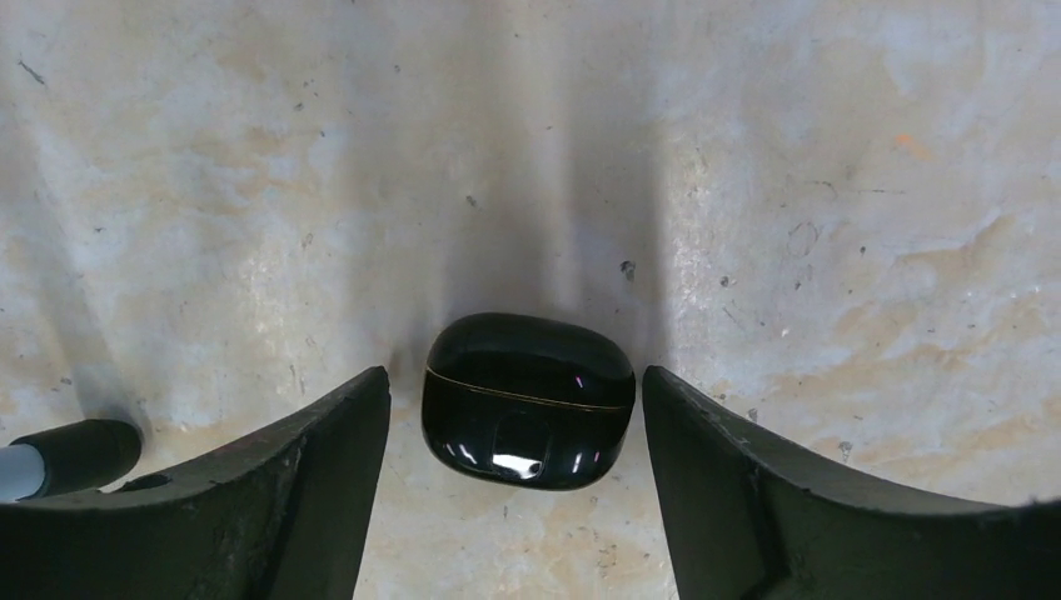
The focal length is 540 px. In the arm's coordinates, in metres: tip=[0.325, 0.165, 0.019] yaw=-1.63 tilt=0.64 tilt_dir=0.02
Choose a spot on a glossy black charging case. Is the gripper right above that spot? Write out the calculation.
Glossy black charging case: pixel (528, 381)
Spot straight below the gripper: (516, 378)
Offset right in the picture ≈ 0.004 m
Offset up in the picture ≈ 0.006 m
Picture right, in the arm's axes = (cos(yaw), sin(yaw)) = (cos(-1.63), sin(-1.63)) = (-0.059, -0.998)
Picture up, in the arm's axes = (-sin(yaw), cos(yaw)) = (0.998, -0.059)
Move = offset right · picture right + offset up · picture up = 0.004 · (-0.059, -0.998) + 0.006 · (0.998, -0.059) = (0.006, -0.004) m
Goal = tip + move = (0.325, 0.165) + (0.006, -0.004) = (0.331, 0.161) m
Length of the move = √(0.006² + (-0.004)²) = 0.007 m
Lined up (within 0.02 m)? 0.007 < 0.02, so yes
